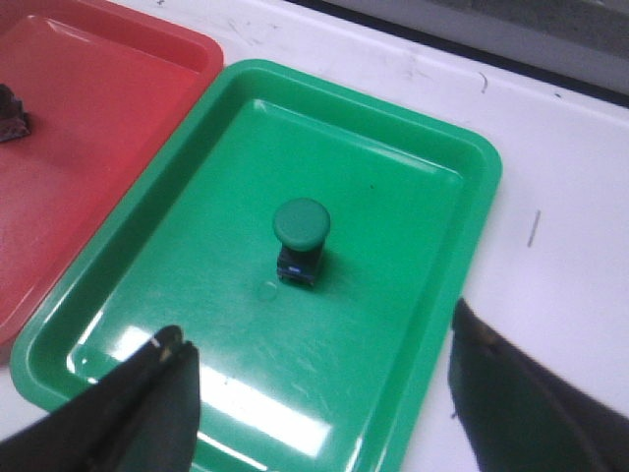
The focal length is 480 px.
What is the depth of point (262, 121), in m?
0.443
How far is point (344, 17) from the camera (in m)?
0.512
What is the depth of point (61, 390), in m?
0.313
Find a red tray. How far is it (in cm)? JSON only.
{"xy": [105, 76], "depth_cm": 46.4}
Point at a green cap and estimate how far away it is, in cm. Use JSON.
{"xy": [302, 220], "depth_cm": 31.1}
